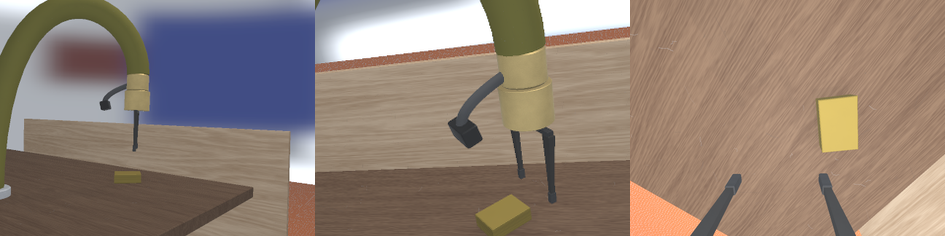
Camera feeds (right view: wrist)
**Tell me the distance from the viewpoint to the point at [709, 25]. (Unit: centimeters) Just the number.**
19

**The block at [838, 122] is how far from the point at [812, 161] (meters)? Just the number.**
0.08

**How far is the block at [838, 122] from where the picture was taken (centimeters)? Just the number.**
18

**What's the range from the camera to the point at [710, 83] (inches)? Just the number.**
8

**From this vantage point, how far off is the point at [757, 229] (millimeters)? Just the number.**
270

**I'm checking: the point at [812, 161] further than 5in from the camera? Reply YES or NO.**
YES

